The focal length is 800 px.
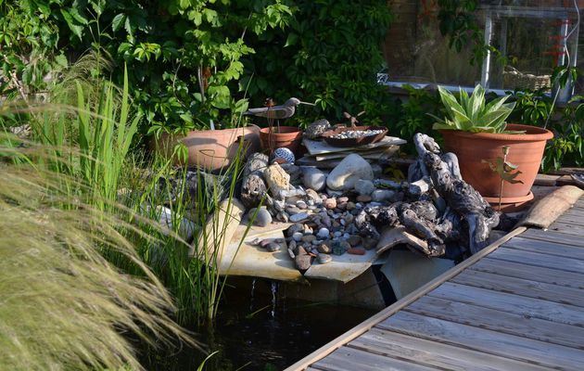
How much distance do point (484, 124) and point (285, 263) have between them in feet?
5.02

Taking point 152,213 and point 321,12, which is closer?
point 152,213

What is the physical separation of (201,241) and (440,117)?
2.38 m

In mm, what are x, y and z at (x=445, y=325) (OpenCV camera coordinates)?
(552, 502, 2867)

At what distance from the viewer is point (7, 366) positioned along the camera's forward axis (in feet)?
5.56

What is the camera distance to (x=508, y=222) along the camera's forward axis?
14.5ft

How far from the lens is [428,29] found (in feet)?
20.1

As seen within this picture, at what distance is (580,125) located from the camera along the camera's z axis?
212 inches

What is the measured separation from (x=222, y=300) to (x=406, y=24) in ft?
9.94

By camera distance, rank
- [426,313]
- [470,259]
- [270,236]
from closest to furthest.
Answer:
[426,313], [470,259], [270,236]

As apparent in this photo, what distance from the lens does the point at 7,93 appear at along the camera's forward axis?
17.1 ft

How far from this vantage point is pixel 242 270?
401cm

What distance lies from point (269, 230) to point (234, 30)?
2.12 m

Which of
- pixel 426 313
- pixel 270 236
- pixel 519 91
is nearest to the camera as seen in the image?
pixel 426 313

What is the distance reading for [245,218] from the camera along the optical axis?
176 inches

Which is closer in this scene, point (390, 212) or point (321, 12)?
point (390, 212)

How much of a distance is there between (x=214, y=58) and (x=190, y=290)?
90.0 inches

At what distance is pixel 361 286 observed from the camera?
4.11 meters

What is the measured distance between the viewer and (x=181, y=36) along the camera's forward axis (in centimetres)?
570

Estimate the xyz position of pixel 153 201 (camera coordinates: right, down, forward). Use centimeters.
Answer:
(-64, 8, 370)

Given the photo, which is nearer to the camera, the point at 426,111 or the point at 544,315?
the point at 544,315

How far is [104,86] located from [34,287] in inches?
82.7

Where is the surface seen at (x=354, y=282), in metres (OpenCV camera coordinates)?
(0.32, 0.50, 4.12)
